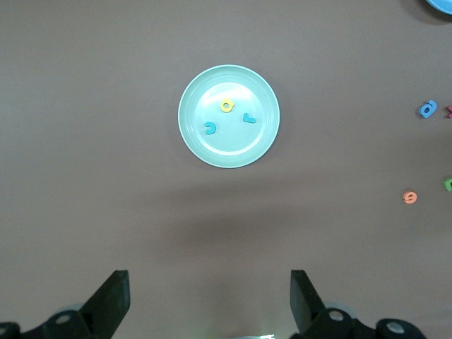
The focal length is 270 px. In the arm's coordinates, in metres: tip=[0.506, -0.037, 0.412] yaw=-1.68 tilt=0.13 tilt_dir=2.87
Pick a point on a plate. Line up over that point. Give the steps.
Plate: pixel (228, 106)
Where the gripper would land: (227, 159)
Gap right in the picture ≈ 0.003 m
Gap up in the picture ≈ 0.106 m
Picture right, in the arm's axes = (cos(yaw), sin(yaw)) = (cos(-1.68), sin(-1.68)) = (-0.109, -0.994)
Picture up, in the arm's axes = (-sin(yaw), cos(yaw)) = (0.994, -0.109)
Move = gap right × picture right + gap up × picture up = 0.003 × (-0.109, -0.994) + 0.106 × (0.994, -0.109) = (0.105, -0.015) m
New position = tip + move = (0.506, -0.037) + (0.105, -0.015) = (0.611, -0.052) m
Length of the move = √(0.105² + (-0.015)²) = 0.106 m
Already lined up (within 0.02 m)? 0.106 ≥ 0.02, so no
